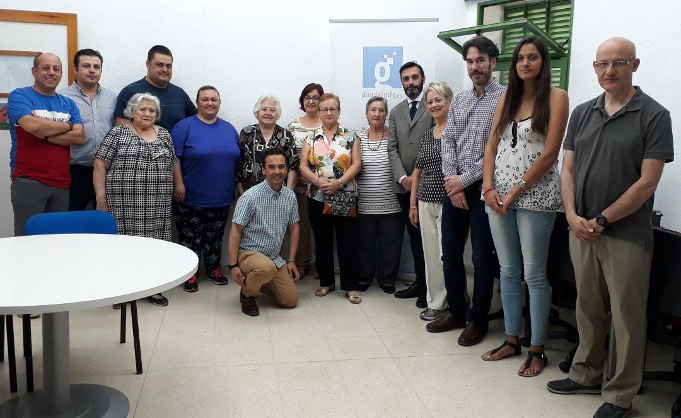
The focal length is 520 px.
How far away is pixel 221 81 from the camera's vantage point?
461 centimetres

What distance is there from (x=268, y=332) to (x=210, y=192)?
1.37 meters

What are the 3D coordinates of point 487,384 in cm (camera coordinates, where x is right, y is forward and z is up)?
(73, 262, -88)

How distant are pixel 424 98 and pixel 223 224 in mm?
1936

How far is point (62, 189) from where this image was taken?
352 centimetres

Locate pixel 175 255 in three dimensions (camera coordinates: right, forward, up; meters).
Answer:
(-0.68, 2.15, -0.19)

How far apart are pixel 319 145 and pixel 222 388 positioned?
1933mm

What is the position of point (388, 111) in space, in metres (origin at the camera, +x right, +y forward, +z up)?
(0.40, 4.32, 0.81)

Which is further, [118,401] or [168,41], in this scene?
[168,41]

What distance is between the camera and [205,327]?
3.35 meters

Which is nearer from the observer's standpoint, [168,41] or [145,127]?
[145,127]

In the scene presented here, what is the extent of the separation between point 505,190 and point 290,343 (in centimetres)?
151

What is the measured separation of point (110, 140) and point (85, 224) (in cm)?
110

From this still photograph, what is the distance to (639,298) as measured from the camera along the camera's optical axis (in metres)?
2.22

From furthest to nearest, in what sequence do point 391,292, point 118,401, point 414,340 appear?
1. point 391,292
2. point 414,340
3. point 118,401

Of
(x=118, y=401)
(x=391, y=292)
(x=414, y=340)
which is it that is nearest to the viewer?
(x=118, y=401)

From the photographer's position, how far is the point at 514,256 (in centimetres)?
275

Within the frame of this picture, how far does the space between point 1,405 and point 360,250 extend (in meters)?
2.57

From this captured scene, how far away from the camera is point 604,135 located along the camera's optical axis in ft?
7.34

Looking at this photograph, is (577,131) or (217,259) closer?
(577,131)

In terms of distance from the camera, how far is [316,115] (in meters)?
4.39

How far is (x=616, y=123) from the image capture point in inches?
87.0

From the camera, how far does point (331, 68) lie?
4.42 m
